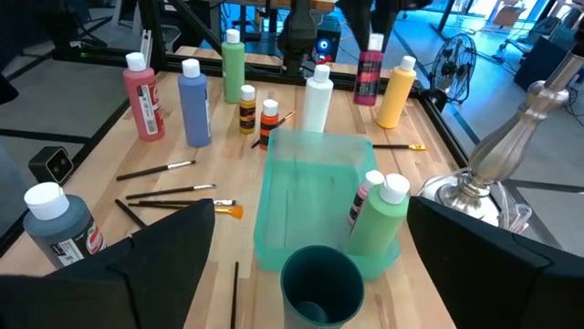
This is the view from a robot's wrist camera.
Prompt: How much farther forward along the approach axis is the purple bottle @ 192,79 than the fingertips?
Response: approximately 0.413 meters

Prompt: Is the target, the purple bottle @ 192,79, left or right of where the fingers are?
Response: left

